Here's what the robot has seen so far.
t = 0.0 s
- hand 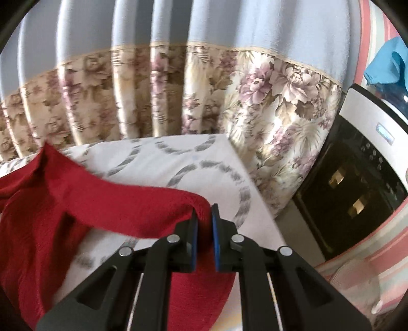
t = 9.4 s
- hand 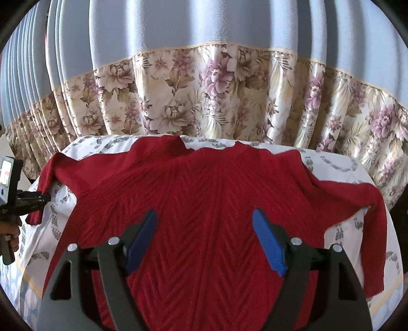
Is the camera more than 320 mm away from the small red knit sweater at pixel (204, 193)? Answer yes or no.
No.

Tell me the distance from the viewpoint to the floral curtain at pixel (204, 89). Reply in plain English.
It's 432 mm away.

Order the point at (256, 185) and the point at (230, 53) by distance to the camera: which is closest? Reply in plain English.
Looks like the point at (256, 185).

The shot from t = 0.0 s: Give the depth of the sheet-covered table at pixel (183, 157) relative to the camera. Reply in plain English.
Close to 341 mm.

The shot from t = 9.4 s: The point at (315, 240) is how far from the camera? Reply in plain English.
It's roughly 158 mm from the lens.

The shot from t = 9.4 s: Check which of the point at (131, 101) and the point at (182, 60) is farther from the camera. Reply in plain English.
The point at (131, 101), I'd say.

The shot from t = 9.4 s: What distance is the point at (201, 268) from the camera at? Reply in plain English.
It's 155 mm away.

